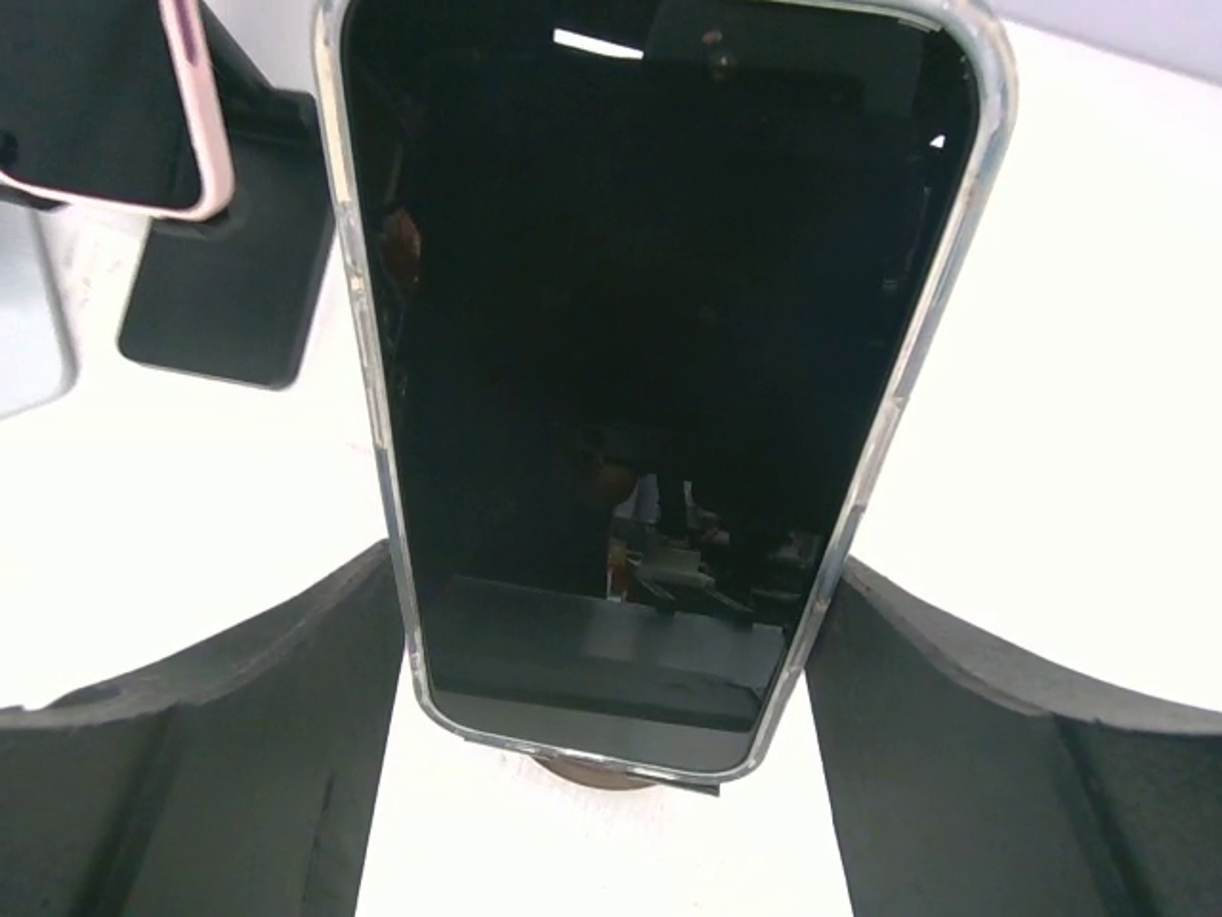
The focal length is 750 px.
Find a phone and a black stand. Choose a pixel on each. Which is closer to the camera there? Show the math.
Phone: at (111, 123), depth ~ 20.2 cm
Black stand: at (226, 285), depth ~ 28.4 cm
Compare the depths: 20.2 < 28.4
Closer: phone
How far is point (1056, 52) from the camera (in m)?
0.299
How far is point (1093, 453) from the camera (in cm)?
27.4
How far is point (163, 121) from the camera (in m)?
0.200
